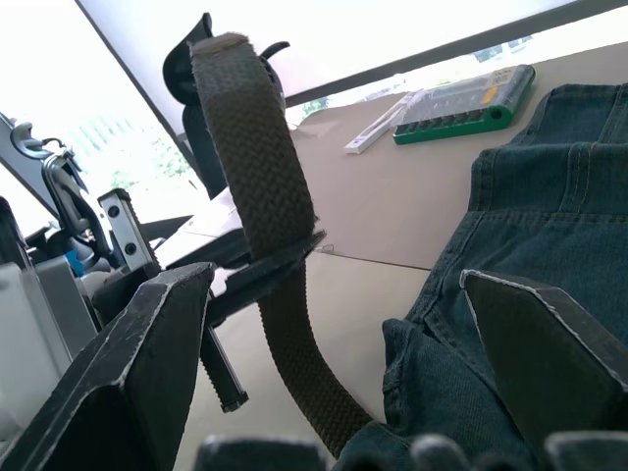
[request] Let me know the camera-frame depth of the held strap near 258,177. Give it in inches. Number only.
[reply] 5
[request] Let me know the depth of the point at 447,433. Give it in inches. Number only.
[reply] 7
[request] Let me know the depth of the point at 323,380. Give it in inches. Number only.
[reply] 8
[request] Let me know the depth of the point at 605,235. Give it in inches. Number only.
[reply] 10
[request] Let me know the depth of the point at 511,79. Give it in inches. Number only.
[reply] 18
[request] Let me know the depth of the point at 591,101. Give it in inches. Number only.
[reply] 15
